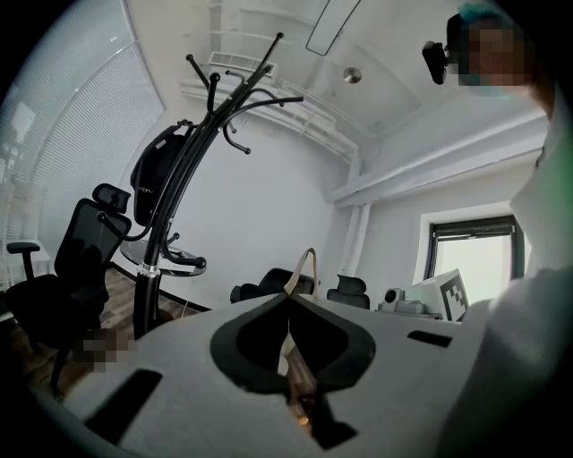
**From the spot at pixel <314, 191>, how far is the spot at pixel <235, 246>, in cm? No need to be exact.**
134 cm

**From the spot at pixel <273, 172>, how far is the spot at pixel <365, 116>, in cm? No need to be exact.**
165 cm

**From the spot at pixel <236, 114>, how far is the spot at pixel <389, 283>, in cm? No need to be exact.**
164 cm

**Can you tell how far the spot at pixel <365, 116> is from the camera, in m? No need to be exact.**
1.50 m

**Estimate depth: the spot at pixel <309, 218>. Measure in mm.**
1866 mm

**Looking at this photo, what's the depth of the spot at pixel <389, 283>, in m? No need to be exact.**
1.09 m

